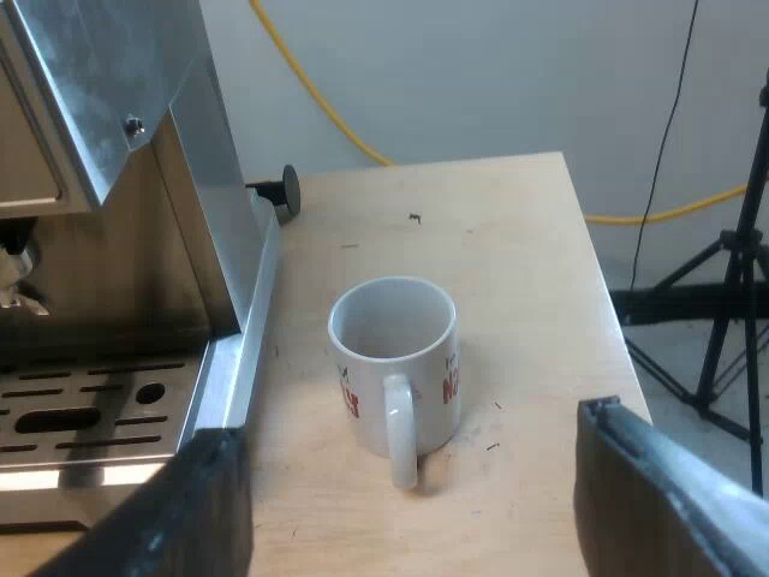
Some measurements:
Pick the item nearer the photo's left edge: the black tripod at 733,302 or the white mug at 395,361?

The white mug.

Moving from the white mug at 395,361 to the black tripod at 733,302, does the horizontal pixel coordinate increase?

Yes.

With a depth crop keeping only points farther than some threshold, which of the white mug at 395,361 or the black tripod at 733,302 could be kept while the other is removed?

The black tripod.

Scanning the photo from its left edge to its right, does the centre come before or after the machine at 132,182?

After.

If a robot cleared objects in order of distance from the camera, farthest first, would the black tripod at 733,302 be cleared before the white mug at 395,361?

Yes.

